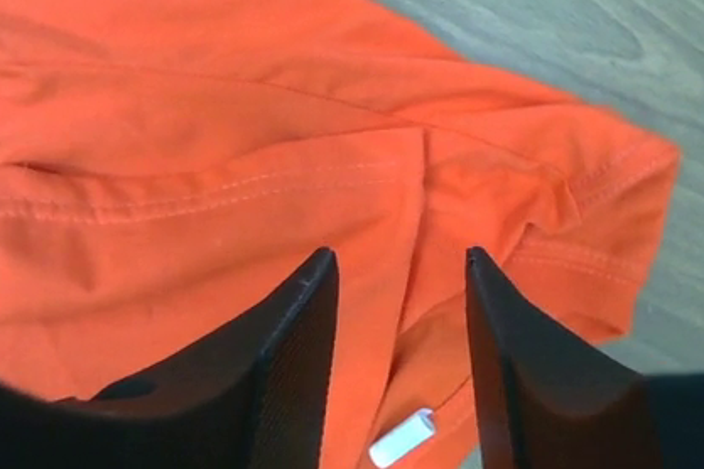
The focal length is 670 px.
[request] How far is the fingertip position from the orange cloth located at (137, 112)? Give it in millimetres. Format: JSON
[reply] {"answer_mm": 131}
